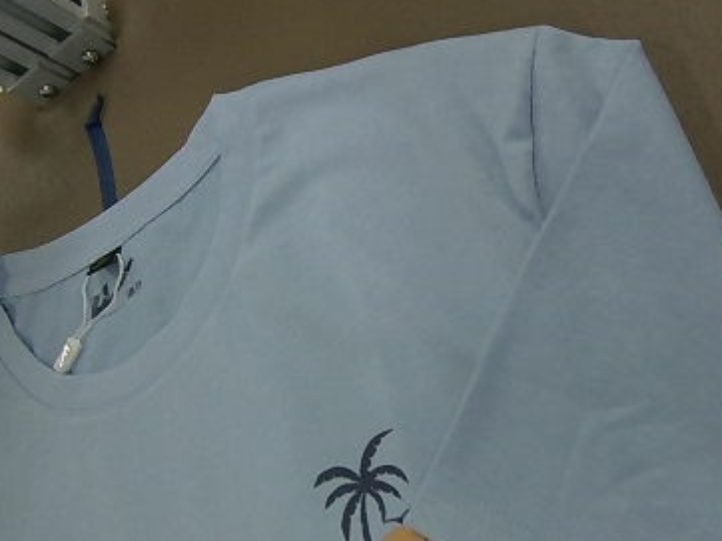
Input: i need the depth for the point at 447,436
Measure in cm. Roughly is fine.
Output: Roughly 32 cm
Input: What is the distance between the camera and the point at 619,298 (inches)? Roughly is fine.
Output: Roughly 12 in
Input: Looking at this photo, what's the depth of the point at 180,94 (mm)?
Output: Roughly 452 mm
